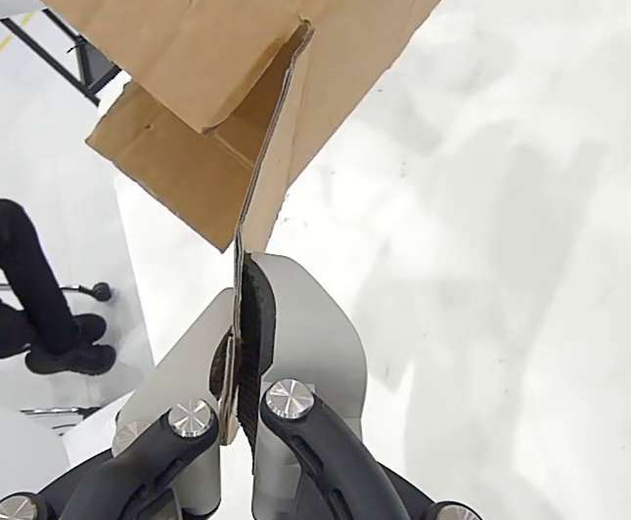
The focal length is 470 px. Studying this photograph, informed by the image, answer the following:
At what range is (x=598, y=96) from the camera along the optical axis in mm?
305

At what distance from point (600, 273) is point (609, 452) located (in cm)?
9.1

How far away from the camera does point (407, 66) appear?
386 millimetres

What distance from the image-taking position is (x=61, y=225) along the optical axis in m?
1.833

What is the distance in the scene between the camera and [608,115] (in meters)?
0.298

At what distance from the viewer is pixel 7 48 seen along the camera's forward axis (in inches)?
121.55

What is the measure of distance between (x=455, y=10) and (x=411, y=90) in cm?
8.0

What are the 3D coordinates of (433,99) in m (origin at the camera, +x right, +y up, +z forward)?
(0.081, 0.118, 0.361)

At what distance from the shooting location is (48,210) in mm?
1932

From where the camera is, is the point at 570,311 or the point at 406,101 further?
the point at 406,101

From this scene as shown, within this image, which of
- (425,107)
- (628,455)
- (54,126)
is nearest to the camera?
(628,455)

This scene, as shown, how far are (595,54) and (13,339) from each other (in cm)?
116.3

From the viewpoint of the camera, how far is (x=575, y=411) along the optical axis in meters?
0.239

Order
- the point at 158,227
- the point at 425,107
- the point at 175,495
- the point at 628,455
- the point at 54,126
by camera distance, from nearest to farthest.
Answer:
the point at 175,495
the point at 628,455
the point at 425,107
the point at 158,227
the point at 54,126

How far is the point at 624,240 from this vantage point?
264 millimetres

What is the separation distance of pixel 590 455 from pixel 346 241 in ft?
0.626

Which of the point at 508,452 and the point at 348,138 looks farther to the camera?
the point at 348,138

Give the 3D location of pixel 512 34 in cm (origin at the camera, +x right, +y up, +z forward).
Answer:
(13.7, 16.1, 35.4)

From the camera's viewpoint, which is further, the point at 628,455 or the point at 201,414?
the point at 628,455

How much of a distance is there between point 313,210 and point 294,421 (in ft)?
0.964

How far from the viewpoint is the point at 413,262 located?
12.29 inches

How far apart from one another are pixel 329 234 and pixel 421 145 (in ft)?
0.301

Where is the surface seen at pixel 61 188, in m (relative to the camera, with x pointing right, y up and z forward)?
(-1.166, 0.319, 1.970)
